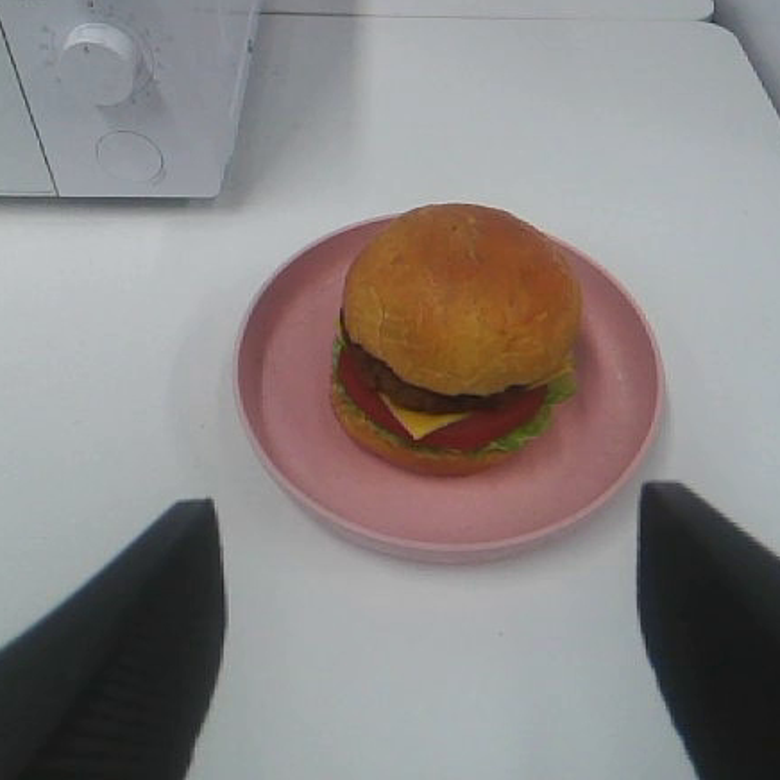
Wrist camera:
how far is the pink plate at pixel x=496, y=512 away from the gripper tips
28.6 centimetres.
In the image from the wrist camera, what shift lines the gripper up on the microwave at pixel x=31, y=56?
Translate 19.1 centimetres to the left and 3.9 centimetres up.
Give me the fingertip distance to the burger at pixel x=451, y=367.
It measures 24.4 centimetres.
